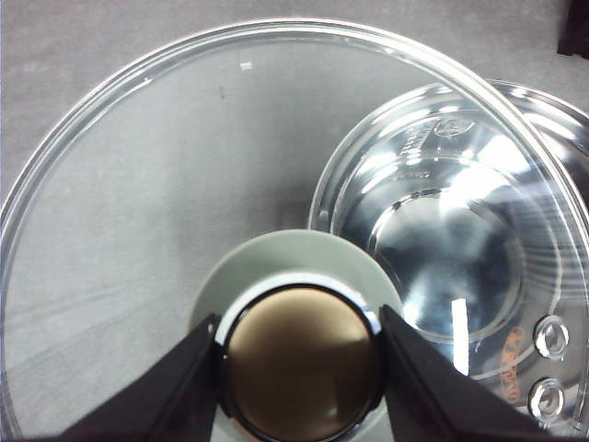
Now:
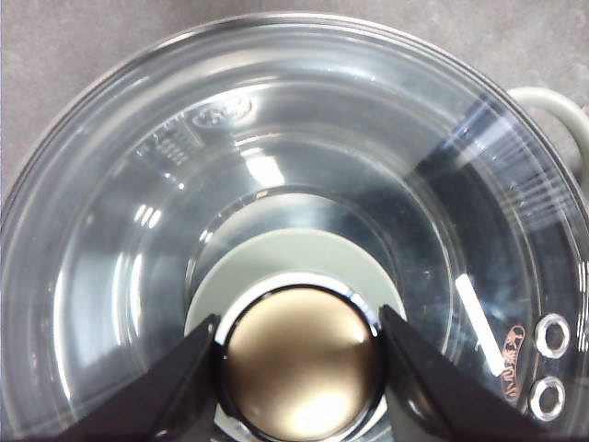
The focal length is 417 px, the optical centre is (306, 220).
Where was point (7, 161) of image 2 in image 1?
[268, 131]
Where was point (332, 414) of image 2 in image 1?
moved
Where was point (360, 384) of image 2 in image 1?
moved
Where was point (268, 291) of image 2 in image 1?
moved
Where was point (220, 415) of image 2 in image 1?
moved
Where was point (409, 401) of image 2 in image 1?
on the gripper
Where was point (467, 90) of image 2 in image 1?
out of view
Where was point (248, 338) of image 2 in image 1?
moved
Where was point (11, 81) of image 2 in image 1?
[285, 85]
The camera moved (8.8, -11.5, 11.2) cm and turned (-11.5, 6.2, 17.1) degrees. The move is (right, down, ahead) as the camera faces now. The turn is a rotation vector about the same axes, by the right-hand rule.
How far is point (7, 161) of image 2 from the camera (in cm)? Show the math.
In image 1: (268, 131)
Lens distortion: small
With the camera's turn undone = (268, 131) rotated by (11.5, -6.2, -17.1) degrees = (179, 61)
Shift in x = 179 − 7 = 172 px
Pixels from centre = 179 − 306 = -127 px
Depth = (focal length × move right − pixels from centre × move ahead) ÷ shift = (417 × 8.8 − (-127) × 11.2) ÷ 172 = (3669.6 − (-1422.4)) ÷ 172 = 5092 ÷ 172 = 29.6 cm
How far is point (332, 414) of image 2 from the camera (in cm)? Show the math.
In image 1: it moved, so can't triangulate
Estimated depth ≈ 10.5 cm
